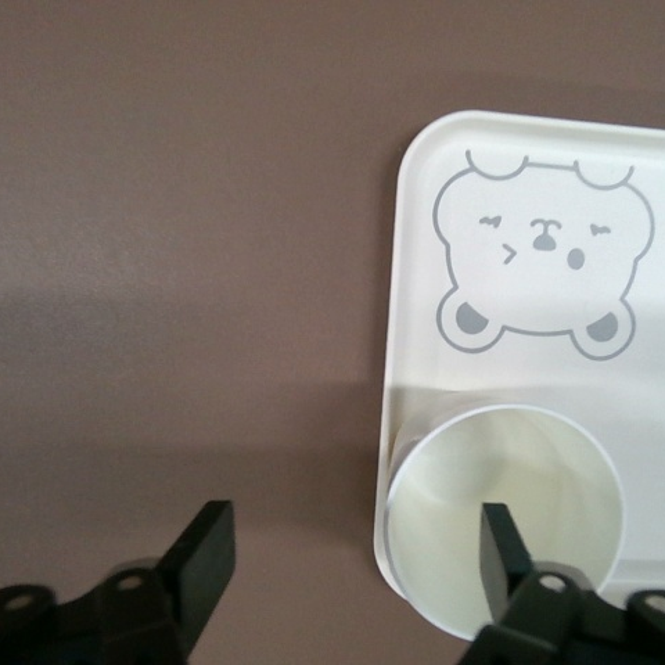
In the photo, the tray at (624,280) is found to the right of the gripper.
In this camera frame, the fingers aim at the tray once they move up.
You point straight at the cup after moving 0.047 metres right and 0.004 metres up.
